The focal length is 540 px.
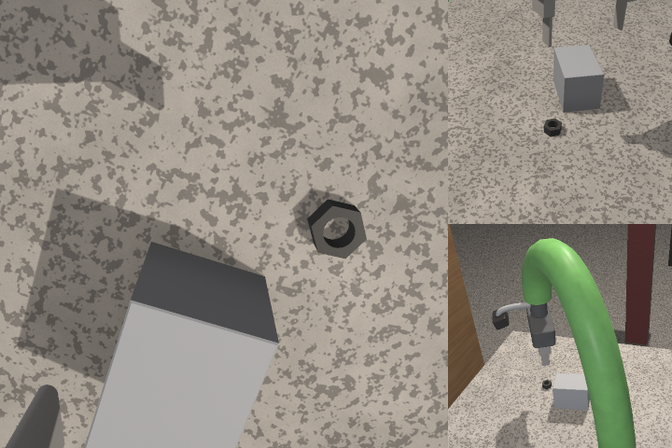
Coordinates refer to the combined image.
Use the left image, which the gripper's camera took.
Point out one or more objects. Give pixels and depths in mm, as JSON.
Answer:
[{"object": "box", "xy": [186, 355], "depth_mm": 224}, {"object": "nut", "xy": [343, 242], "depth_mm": 278}]

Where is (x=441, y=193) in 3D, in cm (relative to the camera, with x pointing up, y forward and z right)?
(1.6, 27.8, 11.4)

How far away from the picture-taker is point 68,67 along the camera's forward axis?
25.8cm

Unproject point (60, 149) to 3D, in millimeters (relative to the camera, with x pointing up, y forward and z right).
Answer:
(37, 270, -82)

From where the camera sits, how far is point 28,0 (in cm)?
24.9

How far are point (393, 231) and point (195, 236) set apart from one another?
4.16 inches

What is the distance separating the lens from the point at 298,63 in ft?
0.846

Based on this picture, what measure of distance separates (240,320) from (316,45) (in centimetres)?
13.5

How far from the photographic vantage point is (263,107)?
0.264 meters

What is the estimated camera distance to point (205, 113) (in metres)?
0.265

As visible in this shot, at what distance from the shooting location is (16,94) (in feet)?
0.857

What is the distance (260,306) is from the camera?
251 mm

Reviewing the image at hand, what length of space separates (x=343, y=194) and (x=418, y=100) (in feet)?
0.195

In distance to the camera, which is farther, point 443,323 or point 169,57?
point 443,323

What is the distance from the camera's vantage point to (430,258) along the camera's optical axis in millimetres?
289
